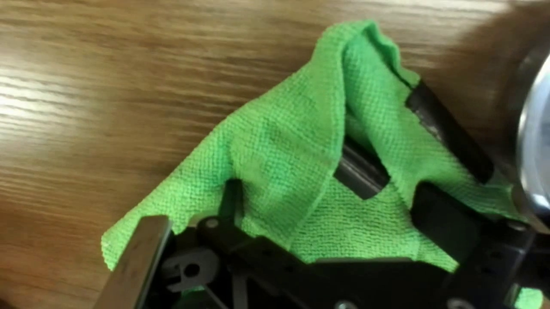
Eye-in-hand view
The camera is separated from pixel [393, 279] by 3.5 inches.
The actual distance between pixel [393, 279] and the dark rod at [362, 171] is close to 2.5 inches.
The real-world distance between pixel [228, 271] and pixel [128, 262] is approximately 1.2 inches.
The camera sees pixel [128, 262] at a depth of 3.6 inches.
